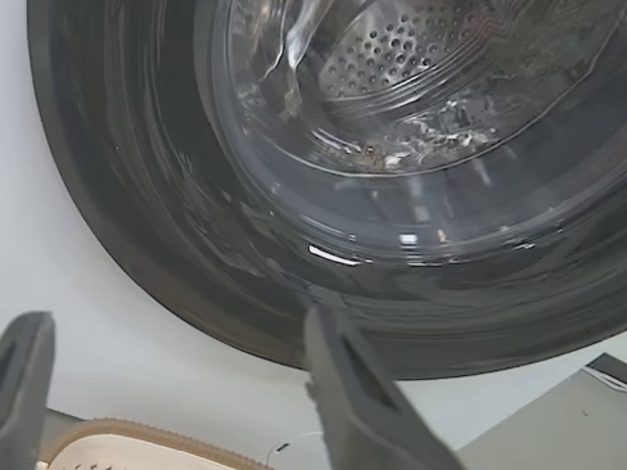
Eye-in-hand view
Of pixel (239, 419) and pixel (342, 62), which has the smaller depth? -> pixel (342, 62)
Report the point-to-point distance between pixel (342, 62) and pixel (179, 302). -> 0.202 metres
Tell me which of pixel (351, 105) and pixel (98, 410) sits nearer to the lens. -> pixel (351, 105)
